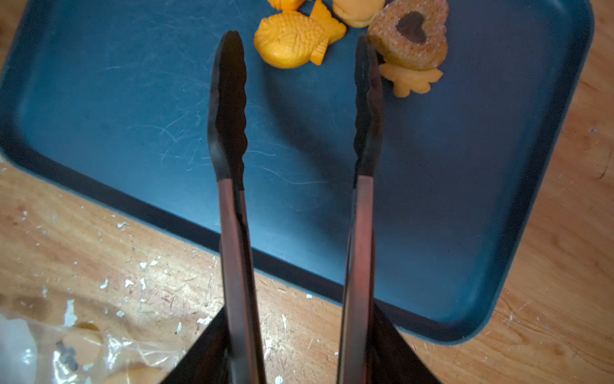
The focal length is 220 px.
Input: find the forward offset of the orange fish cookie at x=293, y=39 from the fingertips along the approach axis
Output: 10.8 centimeters.
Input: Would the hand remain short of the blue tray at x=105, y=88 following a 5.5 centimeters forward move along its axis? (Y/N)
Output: Y.
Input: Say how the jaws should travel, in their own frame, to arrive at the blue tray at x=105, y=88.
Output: Left 14.6 centimeters / up 7.8 centimeters / forward 10.9 centimeters.
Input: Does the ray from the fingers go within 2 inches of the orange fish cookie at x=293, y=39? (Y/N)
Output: N.
